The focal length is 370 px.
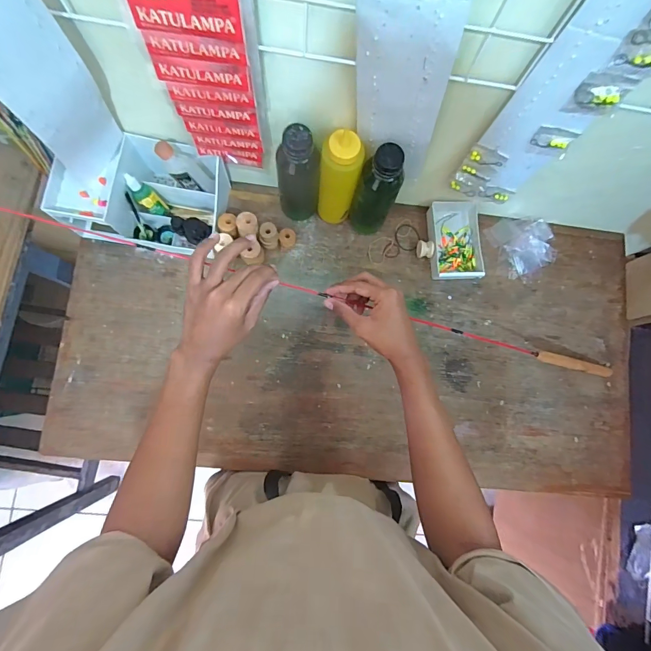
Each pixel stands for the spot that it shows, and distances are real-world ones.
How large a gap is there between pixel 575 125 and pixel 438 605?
0.510 metres

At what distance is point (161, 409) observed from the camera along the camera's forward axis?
0.399m

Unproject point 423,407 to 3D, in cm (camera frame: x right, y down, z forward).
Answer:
(11.4, 9.6, 42.4)

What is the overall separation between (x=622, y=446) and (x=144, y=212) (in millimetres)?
916

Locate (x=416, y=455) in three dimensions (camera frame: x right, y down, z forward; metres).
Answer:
(0.106, 0.152, 0.423)

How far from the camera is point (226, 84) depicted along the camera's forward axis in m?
0.428

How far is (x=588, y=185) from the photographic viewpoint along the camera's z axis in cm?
59.3

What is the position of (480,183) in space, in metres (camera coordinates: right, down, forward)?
(0.230, -0.209, 0.552)

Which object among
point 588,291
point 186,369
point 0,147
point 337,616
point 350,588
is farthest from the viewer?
point 588,291

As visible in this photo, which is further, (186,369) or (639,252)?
(639,252)

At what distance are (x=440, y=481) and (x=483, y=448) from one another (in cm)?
26.7

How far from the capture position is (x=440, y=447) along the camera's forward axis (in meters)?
0.407

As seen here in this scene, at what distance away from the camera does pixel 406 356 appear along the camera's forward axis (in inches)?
17.19

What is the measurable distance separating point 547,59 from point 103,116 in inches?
20.74

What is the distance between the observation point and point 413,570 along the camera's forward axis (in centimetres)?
29.2

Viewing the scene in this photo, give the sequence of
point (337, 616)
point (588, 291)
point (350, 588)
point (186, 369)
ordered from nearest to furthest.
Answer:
1. point (337, 616)
2. point (350, 588)
3. point (186, 369)
4. point (588, 291)

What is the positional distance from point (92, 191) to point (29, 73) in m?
0.212

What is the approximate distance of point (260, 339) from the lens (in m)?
0.632

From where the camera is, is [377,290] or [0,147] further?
[0,147]

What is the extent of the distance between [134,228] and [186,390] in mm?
358

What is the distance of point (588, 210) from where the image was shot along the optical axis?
658mm

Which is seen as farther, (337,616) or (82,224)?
(82,224)

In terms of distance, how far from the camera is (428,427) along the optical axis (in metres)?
0.417
